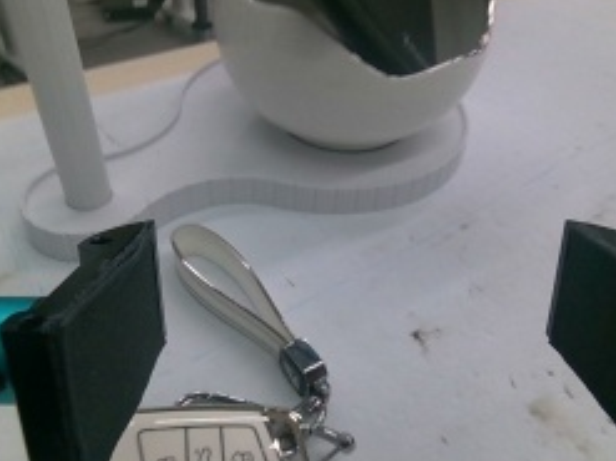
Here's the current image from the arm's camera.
sensor-to-cracked-egg bowl at (x=340, y=88) distance: 23.5cm.
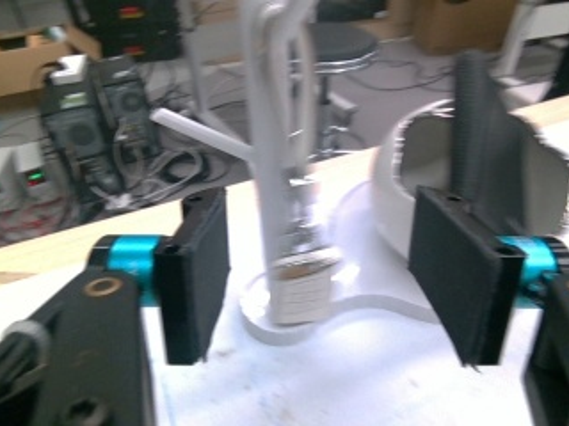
sensor-to-post at (x=283, y=178) distance: 18.6cm.
